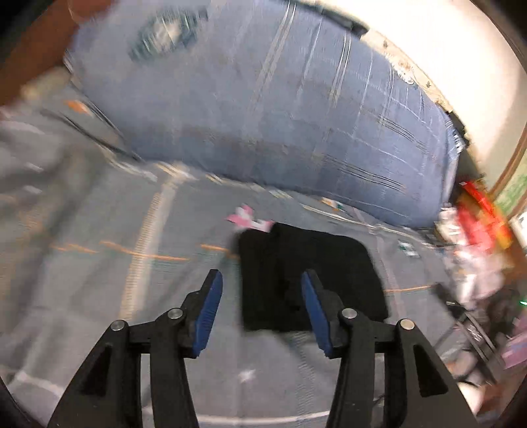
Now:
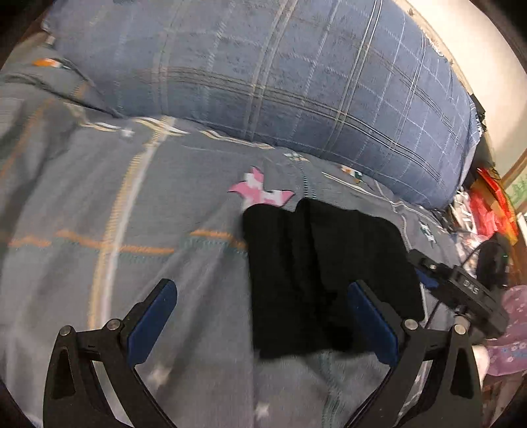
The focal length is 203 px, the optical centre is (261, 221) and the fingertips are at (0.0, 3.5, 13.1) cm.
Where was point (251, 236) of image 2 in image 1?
[242, 251]
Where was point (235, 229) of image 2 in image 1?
[231, 246]
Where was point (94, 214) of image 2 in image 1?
[129, 233]
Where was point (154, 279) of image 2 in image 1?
[174, 276]
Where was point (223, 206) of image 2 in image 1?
[222, 231]
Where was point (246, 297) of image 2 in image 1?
[238, 291]
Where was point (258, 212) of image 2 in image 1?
[247, 234]
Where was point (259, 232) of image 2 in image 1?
[248, 248]
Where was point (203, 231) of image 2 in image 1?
[208, 247]
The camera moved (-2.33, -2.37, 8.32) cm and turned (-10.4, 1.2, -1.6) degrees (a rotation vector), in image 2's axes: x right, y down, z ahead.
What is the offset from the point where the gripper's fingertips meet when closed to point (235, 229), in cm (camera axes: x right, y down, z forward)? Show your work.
Same point in image 1: (231, 246)
Lens distortion: small
With the camera's turn undone = (231, 246) rotated by (10.4, -1.2, 1.6) degrees = (227, 208)
Parallax in y = 208 - 229 = -21 px
Pixels from centre = 208 - 221 = -13 px
Depth = (focal length · move down - pixels from centre · move ahead) / parallax = (203 · (-2.37) - (-13) · 8.32) / (-21) = (-481.11 - (-108.16)) / (-21) = -372.95 / (-21) = 17.8 cm
Right of the camera = (x - centre x) · depth / focal length = (235 - 261) · 17.8 / 203 = -2.3 cm
Down from the camera = (y - centre y) · depth / focal length = (229 - 221) · 17.8 / 203 = 0.7 cm
From the fingertips = (right, down, depth) - fingertips = (-2.3, 0.7, 17.8) - (0.0, 3.5, 13.1) = (-2.3, -2.8, 4.7) cm
Would closing now pinch that exact spot? no
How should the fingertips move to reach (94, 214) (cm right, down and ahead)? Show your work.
Same point in image 1: (129, 233)
Lens distortion: too large to triangulate
Depth by eye ≈ 14.6 cm
Right of the camera ≈ -16.1 cm
Down from the camera ≈ -0.7 cm
From the fingertips = (right, down, depth) - fingertips = (-16.1, -0.7, 14.6) - (0.0, 3.5, 13.1) = (-16.1, -4.2, 1.5) cm
Would closing now pinch that exact spot? no
